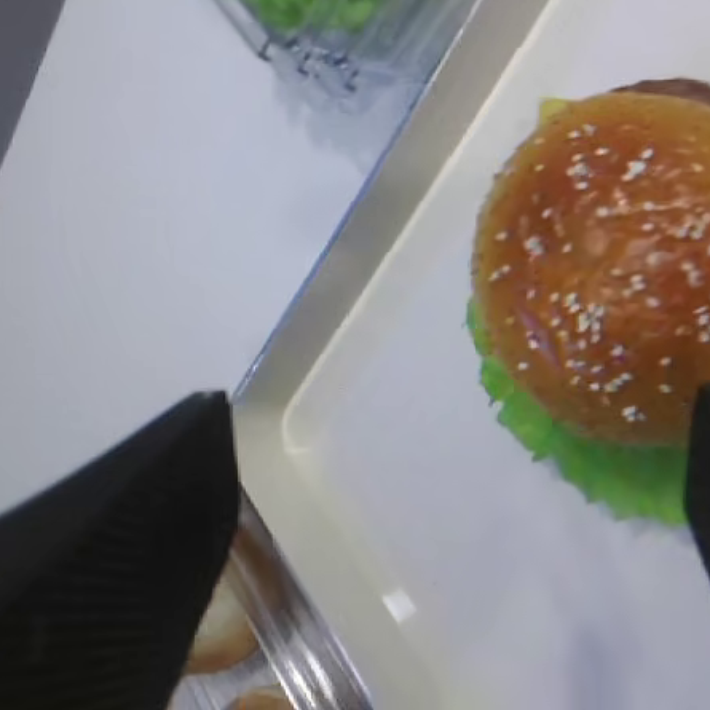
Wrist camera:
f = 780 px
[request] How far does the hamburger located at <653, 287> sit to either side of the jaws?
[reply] 45 mm to the right
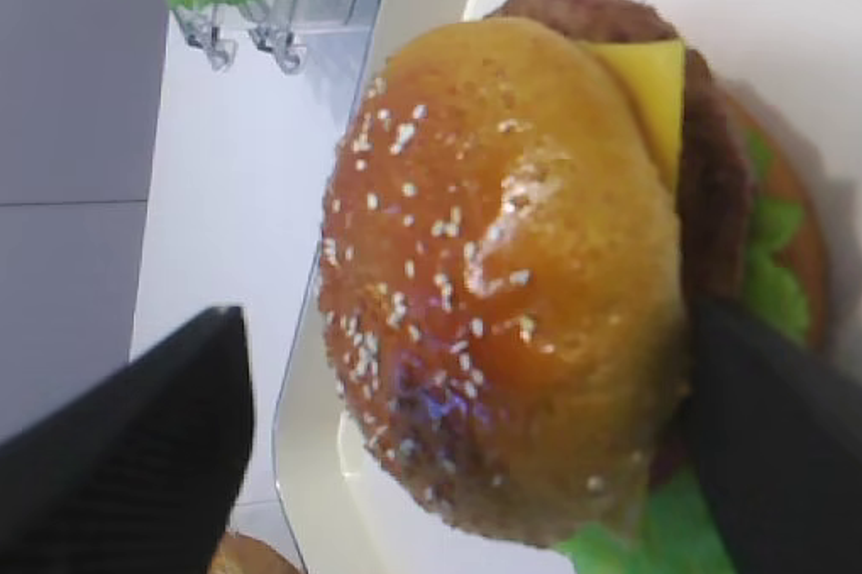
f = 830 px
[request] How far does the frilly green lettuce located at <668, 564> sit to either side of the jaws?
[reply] 41 mm to the right
